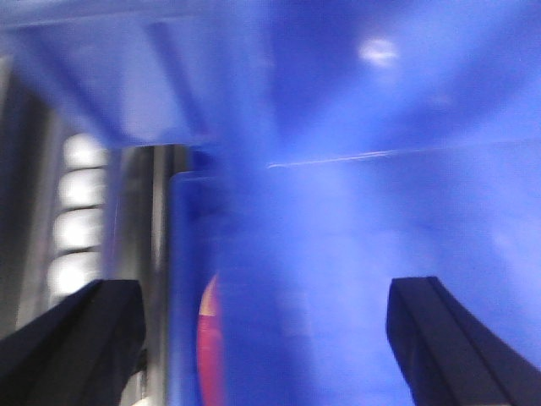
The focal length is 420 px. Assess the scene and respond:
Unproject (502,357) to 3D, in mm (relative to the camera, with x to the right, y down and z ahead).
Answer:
(47, 34, 83)

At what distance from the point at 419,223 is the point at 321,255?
0.074 metres

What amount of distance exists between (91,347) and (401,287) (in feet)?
0.251

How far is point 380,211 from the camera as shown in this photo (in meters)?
0.305

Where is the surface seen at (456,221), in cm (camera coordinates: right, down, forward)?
(14.0, 2.6, 30.0)

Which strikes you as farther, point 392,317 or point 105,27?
point 105,27

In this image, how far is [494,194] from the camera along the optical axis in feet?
1.041

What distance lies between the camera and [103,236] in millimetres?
364

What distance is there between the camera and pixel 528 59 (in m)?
0.248

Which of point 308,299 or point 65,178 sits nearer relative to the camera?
point 308,299

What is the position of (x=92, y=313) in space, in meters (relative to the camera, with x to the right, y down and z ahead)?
(-0.040, 0.031, 0.102)

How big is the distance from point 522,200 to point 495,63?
12.2cm

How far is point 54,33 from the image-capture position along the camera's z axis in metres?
0.243

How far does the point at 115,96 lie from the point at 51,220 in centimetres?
13.5

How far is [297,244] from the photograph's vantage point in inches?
11.94

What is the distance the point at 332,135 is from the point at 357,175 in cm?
4.6

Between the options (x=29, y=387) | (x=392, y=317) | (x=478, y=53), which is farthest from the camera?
(x=478, y=53)

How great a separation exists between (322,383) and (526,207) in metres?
0.200

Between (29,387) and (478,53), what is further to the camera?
(478,53)

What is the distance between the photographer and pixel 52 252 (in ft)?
1.151

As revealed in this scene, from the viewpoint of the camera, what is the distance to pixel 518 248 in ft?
0.986

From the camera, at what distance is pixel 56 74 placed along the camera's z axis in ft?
0.905

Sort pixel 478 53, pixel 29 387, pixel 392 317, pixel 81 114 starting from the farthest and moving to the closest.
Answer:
pixel 81 114 → pixel 478 53 → pixel 392 317 → pixel 29 387
